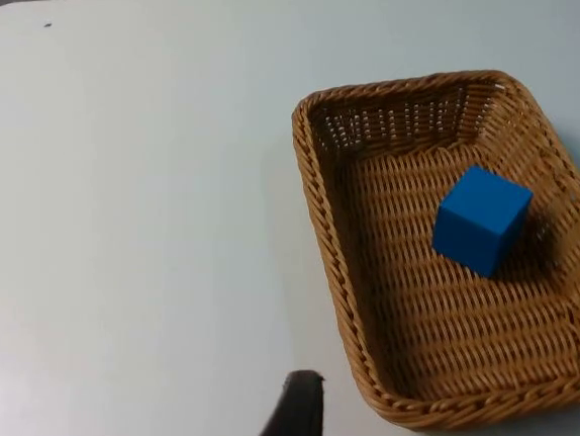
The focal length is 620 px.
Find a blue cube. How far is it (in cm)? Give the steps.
Position in the image: (481, 214)
Endpoints: (458, 261), (500, 177)
Size in the image = √((500 - 458)² + (261 - 177)²) = 94 px
Physical size ≈ 7.0 cm
Distance from the camera = focal length × physical size / size in the image = 620 × 7.0 / 94 = 46.2 cm
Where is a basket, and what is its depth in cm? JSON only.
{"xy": [452, 348], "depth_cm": 43.8}
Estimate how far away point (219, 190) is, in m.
0.542
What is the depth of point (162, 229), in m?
0.516
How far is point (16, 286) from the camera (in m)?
0.482
